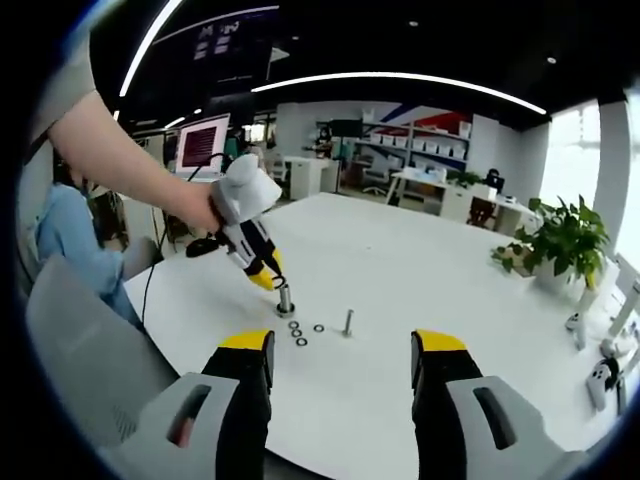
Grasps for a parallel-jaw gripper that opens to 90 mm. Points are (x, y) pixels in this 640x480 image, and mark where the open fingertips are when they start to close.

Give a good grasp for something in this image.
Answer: [[276, 285], [294, 300]]

